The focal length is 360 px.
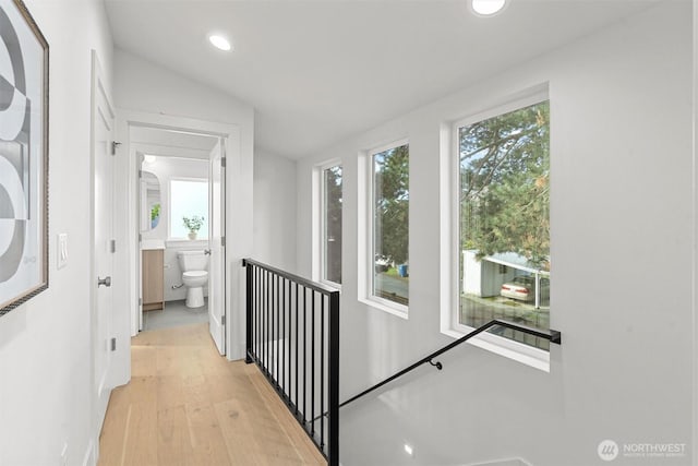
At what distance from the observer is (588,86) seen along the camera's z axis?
1677mm

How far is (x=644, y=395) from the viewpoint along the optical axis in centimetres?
150

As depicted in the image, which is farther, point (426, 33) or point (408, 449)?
point (408, 449)

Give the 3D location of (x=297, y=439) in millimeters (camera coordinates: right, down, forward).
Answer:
(-295, 1174, 2025)

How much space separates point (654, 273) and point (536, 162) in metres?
0.86

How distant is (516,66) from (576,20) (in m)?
0.39

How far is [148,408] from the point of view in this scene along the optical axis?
233cm

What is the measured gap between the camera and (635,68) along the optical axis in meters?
1.51

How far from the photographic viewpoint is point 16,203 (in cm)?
79

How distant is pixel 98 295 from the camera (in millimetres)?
2070

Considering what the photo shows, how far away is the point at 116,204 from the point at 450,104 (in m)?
2.56

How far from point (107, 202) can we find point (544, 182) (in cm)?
284

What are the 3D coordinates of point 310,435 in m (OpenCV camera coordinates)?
(-0.21, 1.12, 1.96)

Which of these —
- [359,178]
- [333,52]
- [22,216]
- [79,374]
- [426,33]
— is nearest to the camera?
[22,216]

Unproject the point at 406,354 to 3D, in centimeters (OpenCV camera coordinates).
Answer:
(46, 97, 285)

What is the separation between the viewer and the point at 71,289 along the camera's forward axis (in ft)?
4.62

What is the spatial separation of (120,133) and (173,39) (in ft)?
2.66

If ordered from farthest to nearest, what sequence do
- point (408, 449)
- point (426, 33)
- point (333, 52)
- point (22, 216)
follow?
point (408, 449)
point (333, 52)
point (426, 33)
point (22, 216)

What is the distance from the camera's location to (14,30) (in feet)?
2.52

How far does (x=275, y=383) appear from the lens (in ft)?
8.07

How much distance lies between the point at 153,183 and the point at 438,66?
15.6ft

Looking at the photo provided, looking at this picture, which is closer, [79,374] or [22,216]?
[22,216]

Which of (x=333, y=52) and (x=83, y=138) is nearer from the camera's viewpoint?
(x=83, y=138)
